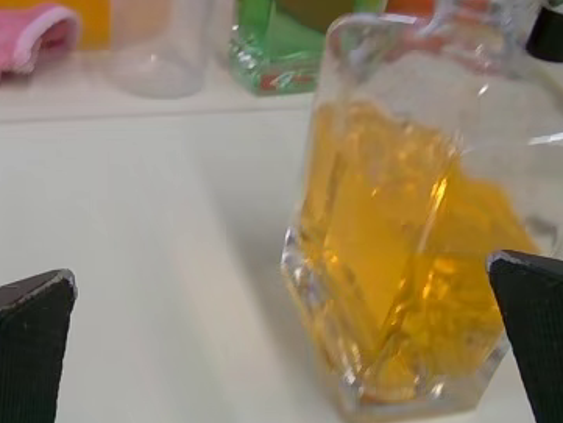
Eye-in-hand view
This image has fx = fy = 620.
Q: Which one is more in the foreground, point (468,186) or point (70,53)?
A: Point (468,186).
Q: Compute the depth of point (507,24) in camera coordinates. (in cm)
A: About 17.8 cm.
Q: Which is the closer of the two, point (231,353) or point (412,139)?
A: Point (412,139).
Q: From point (70,53), how far is point (412,139)? (in cm)
A: About 31.7 cm.
Q: Compute the depth of point (342,322) in camera coordinates. (in cm)
A: About 21.2 cm.
Q: In this picture, how far from the camera is point (212,80)? (in cm)
A: About 40.6 cm.
